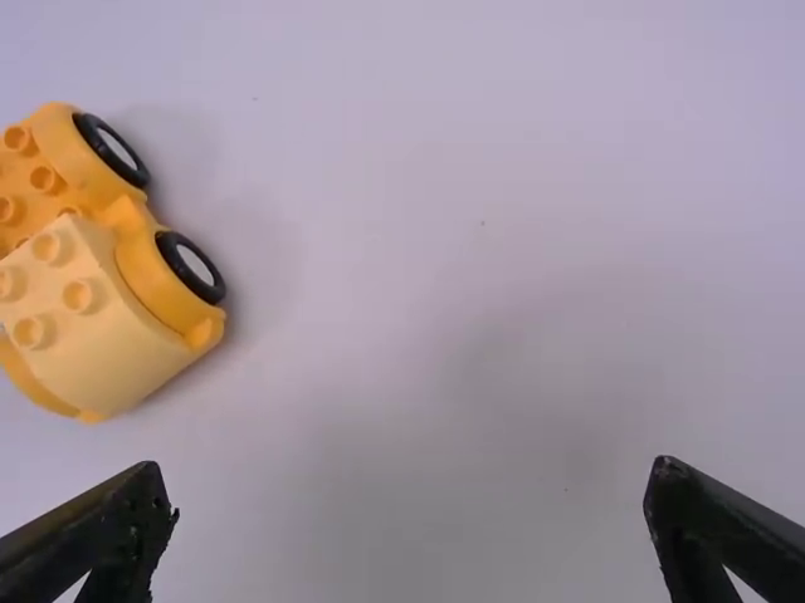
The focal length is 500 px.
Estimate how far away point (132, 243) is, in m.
0.140
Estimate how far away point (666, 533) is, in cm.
8.8
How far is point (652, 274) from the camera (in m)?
0.157
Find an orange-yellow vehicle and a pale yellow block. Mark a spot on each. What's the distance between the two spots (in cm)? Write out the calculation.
Orange-yellow vehicle: pixel (110, 295), depth ≈ 13.0 cm
Pale yellow block: pixel (84, 336), depth ≈ 13.0 cm
Offset in the image plane ≈ 1.3 cm
Depth offset = 13.0 - 13.0 = 0.0 cm
Straight-line distance = √(offset in the image plane² + depth offset²) = √(1.3² + 0.0²) = 1.3 cm
